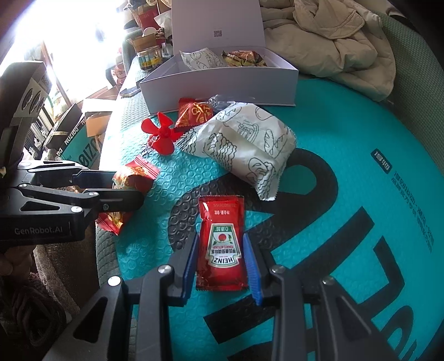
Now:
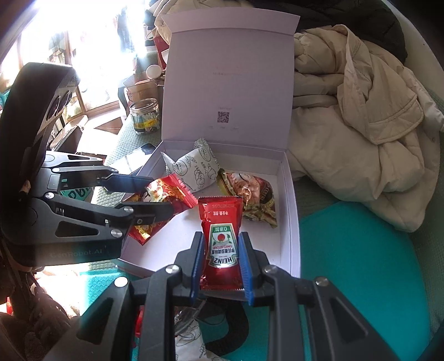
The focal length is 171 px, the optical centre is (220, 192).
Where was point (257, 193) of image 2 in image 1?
[251, 54]
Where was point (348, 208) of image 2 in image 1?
[325, 81]
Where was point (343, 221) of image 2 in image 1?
[323, 85]
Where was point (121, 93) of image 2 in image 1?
[109, 74]
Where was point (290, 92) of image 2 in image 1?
[259, 16]
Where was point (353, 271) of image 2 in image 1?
[345, 106]
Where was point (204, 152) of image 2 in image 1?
[209, 50]
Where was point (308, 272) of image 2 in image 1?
[306, 98]
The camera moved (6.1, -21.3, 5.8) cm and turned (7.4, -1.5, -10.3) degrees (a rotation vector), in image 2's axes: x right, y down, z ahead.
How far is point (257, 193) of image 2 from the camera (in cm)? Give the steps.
Same point in image 1: (251, 54)
Lens distortion: too large to triangulate
Depth by eye: about 20.9 cm
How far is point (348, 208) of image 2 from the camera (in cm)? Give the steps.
Same point in image 1: (325, 81)
Lens distortion: too large to triangulate
Depth by eye: about 25.8 cm
